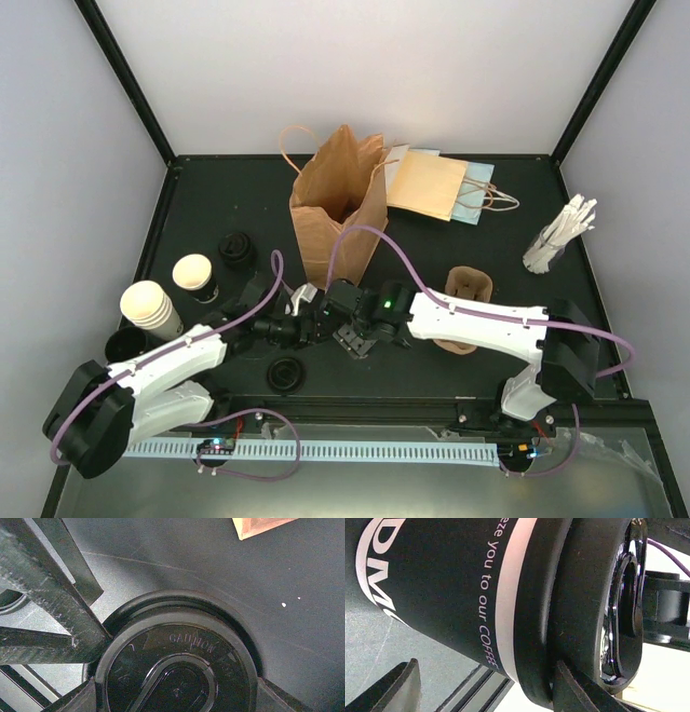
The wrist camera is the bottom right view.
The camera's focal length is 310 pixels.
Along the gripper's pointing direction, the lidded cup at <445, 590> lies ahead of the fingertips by 27 millimeters.
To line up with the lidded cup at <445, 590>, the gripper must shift left.
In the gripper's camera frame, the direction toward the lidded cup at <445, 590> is up.
